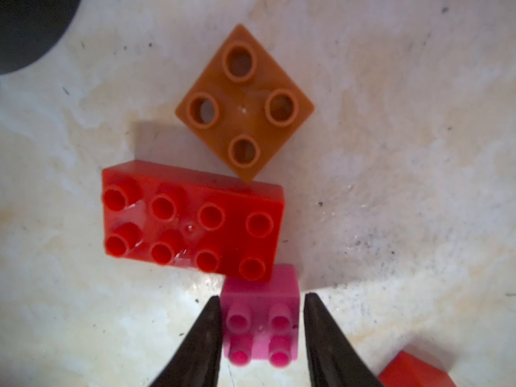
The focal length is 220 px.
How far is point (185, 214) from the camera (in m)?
0.076
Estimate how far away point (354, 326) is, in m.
0.111
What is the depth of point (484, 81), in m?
0.081
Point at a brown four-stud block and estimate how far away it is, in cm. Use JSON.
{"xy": [244, 100], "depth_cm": 6.5}
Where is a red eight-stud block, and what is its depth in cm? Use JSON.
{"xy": [190, 221], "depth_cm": 7.7}
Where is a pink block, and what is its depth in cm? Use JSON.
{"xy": [261, 322], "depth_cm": 8.5}
